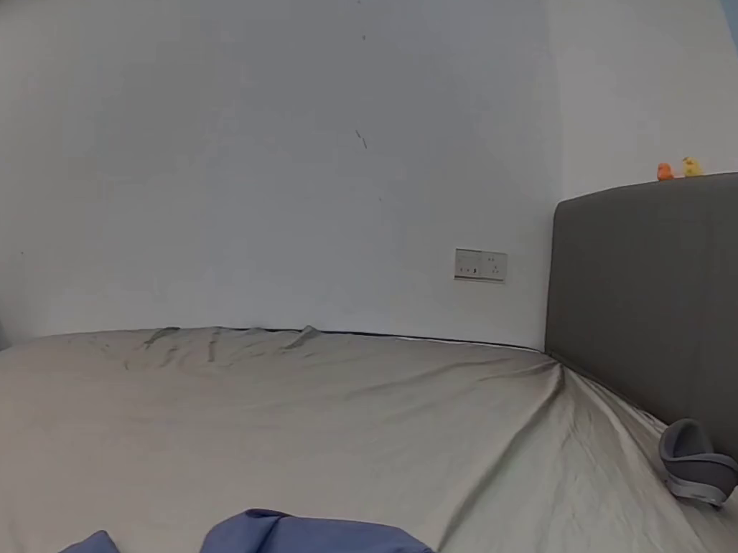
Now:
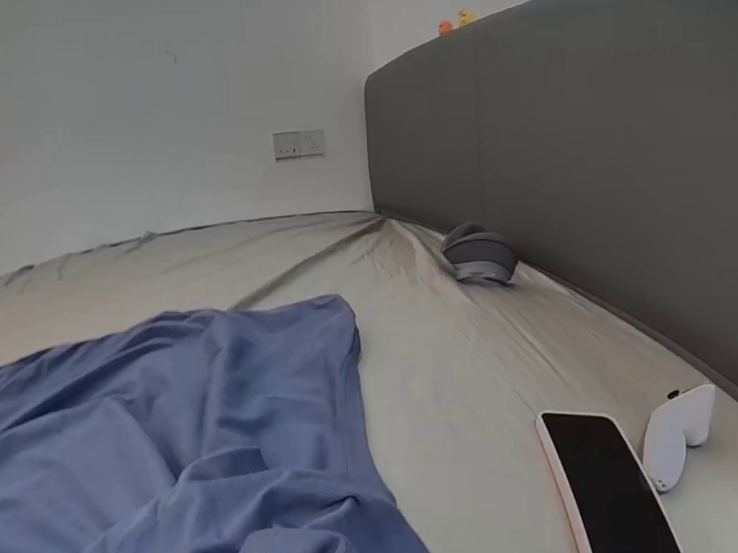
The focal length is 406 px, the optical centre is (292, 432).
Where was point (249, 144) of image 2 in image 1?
[430, 255]
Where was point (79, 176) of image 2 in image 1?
[245, 248]
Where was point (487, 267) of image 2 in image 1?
[709, 491]
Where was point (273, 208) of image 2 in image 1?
[443, 329]
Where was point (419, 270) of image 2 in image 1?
[634, 472]
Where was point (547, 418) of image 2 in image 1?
out of view
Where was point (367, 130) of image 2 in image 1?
[551, 262]
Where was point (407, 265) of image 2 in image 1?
[620, 462]
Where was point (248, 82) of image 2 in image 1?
[438, 187]
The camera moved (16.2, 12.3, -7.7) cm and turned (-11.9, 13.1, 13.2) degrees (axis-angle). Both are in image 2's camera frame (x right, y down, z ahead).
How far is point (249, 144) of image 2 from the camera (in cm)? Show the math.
Same point in image 1: (430, 255)
Lens distortion: too large to triangulate
Estimated depth: about 116.8 cm
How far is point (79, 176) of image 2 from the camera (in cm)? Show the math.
Same point in image 1: (245, 248)
Lens distortion: too large to triangulate
Estimated depth: about 111.1 cm
